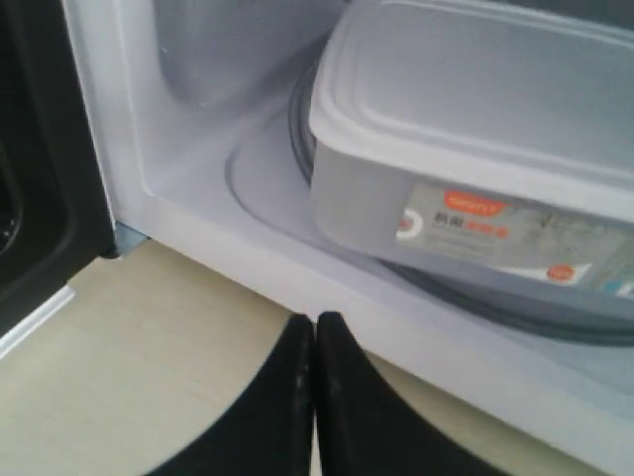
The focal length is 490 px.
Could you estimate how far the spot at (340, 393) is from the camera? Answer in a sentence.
It's roughly 8.1 centimetres from the lens.
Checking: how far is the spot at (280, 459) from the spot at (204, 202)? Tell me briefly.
Best guess: 16.8 centimetres.
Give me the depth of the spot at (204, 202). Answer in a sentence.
It's roughly 22.0 centimetres from the lens.
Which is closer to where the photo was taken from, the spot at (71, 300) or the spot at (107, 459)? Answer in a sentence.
It's the spot at (107, 459).
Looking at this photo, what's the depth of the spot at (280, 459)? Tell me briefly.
6.2 centimetres from the camera.
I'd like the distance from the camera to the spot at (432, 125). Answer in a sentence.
The depth is 17.6 centimetres.
